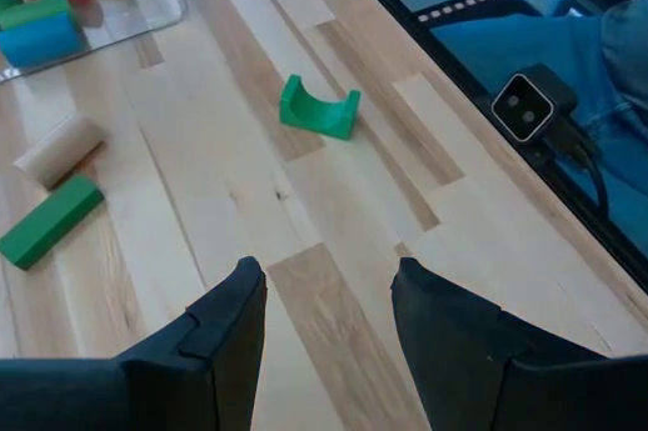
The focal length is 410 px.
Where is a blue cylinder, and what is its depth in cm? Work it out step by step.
Position in the image: (43, 41)
Edges: (3, 54), (76, 30)
Span in pixels = sqrt((76 - 3)^2 + (54 - 30)^2) = 77 px
True span ≈ 6.3 cm
Distance = focal length * true span / span in pixels = 410 * 6.3 / 77 = 33.5 cm
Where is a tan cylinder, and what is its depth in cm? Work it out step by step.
Position in the image: (49, 161)
Edges: (30, 177), (91, 121)
Span in pixels = sqrt((91 - 30)^2 + (177 - 121)^2) = 83 px
True span ≈ 6.0 cm
Distance = focal length * true span / span in pixels = 410 * 6.0 / 83 = 29.6 cm
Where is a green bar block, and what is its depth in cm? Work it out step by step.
Position in the image: (51, 220)
Edges: (37, 207), (63, 236)
Span in pixels = sqrt((63 - 37)^2 + (236 - 207)^2) = 39 px
True span ≈ 2.7 cm
Distance = focal length * true span / span in pixels = 410 * 2.7 / 39 = 28.4 cm
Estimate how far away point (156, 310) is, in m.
0.268
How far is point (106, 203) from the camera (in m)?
0.305
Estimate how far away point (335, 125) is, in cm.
32.5
